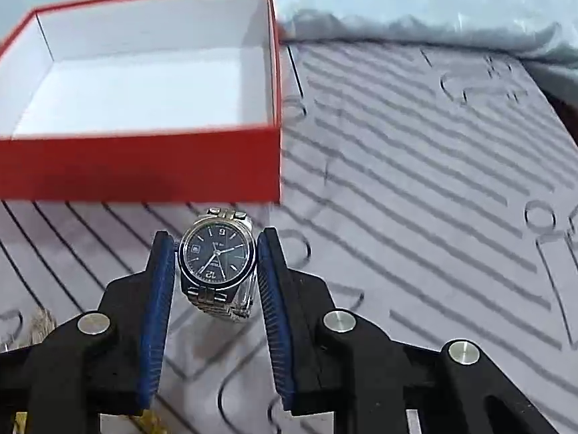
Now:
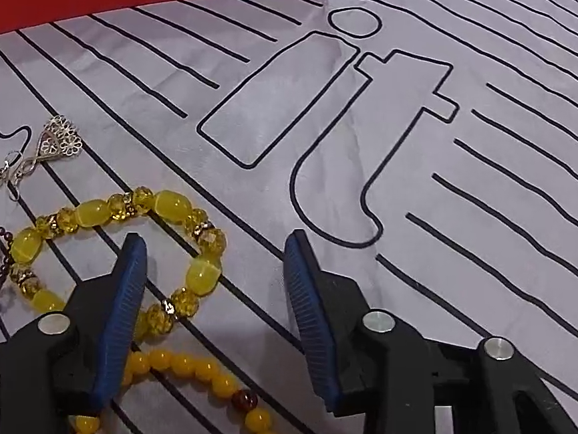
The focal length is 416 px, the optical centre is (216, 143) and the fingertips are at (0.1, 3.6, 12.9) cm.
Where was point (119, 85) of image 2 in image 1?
[94, 295]
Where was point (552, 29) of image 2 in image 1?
[468, 244]
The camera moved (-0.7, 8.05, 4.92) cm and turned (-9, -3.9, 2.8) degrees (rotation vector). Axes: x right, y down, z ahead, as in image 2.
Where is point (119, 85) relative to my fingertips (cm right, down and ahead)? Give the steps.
Match in image 1: (94, 295)
Lens distortion: too large to triangulate
Estimated depth ≈ 19.0 cm
Right of the camera = (x − centre x) × depth / focal length = (119 − 216) × 19.0 / 416 = -4.4 cm
Down from the camera = (y − centre y) × depth / focal length = (85 − 143) × 19.0 / 416 = -2.6 cm
From the fingertips = (right, down, depth) − fingertips = (-4.4, -2.6, 19.0) − (0.1, 3.6, 12.9) = (-4.5, -6.2, 6.1) cm
Would closing now pinch that exact spot? no
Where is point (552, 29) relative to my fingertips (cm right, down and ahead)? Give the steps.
Match in image 1: (468, 244)
Lens distortion: too large to triangulate
Estimated depth ≈ 16.0 cm
Right of the camera ≈ 17.8 cm
Down from the camera ≈ -6.0 cm
From the fingertips = (right, down, depth) − fingertips = (17.8, -6.0, 16.0) − (0.1, 3.6, 12.9) = (17.7, -9.6, 3.1) cm
Would closing now pinch that exact spot? no
